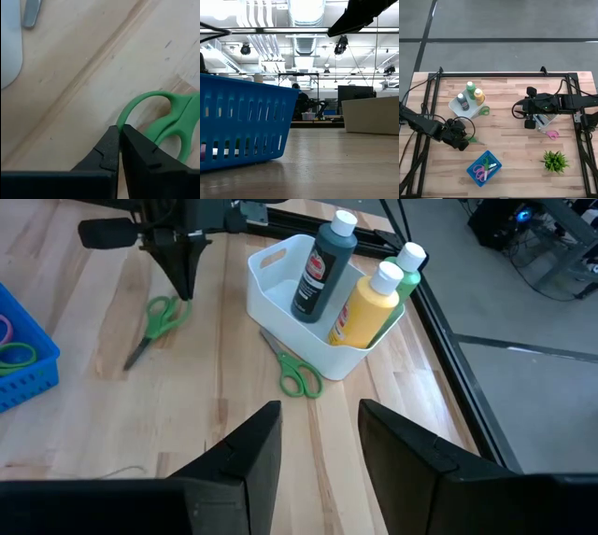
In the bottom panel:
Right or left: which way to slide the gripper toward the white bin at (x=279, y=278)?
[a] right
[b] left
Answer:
b
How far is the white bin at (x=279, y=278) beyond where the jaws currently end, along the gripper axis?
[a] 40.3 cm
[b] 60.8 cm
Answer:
a
